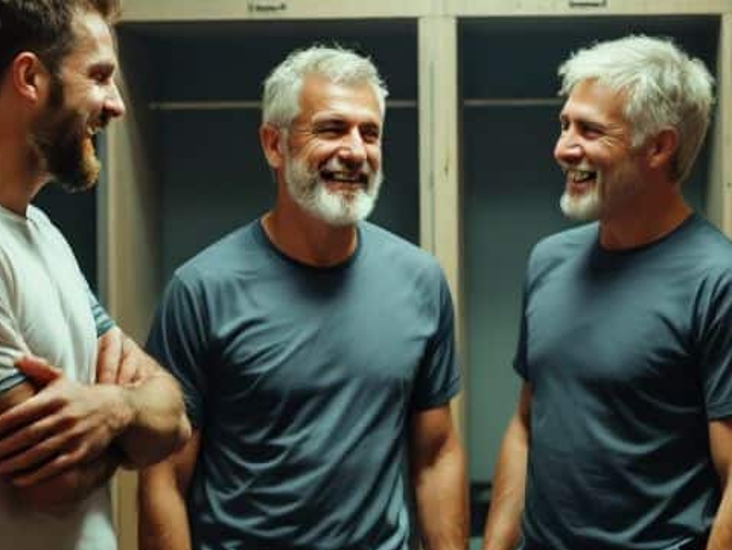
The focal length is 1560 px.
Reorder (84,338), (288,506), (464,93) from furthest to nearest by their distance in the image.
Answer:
(464,93)
(288,506)
(84,338)

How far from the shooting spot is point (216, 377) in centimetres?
249

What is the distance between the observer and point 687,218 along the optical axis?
2595 mm

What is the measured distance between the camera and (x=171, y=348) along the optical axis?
2.50 metres

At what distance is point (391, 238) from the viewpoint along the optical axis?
2.68m

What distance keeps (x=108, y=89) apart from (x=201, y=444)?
2.28 ft

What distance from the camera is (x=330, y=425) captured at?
2.44 metres

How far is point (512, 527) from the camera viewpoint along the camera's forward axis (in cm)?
262

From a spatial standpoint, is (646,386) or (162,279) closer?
(646,386)

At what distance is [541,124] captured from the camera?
3726 millimetres

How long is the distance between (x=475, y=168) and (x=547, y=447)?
134 cm

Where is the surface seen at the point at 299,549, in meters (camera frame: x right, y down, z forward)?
(-0.10, 0.42, 2.40)

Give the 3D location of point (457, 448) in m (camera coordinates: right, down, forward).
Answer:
(0.15, 0.29, 2.60)

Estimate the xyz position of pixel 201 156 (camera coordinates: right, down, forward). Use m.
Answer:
(-0.39, -0.28, 3.73)

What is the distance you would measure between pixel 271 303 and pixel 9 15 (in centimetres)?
71

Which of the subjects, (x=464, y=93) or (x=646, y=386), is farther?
(x=464, y=93)

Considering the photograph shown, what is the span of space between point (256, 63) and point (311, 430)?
1.46m

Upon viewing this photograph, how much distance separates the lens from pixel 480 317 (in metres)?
3.74

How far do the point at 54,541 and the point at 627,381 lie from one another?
98cm

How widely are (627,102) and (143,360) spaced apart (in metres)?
0.94

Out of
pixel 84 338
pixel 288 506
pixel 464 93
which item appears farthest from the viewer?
pixel 464 93

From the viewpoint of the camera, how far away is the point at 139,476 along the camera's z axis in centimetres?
242

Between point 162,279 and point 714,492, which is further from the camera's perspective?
point 162,279
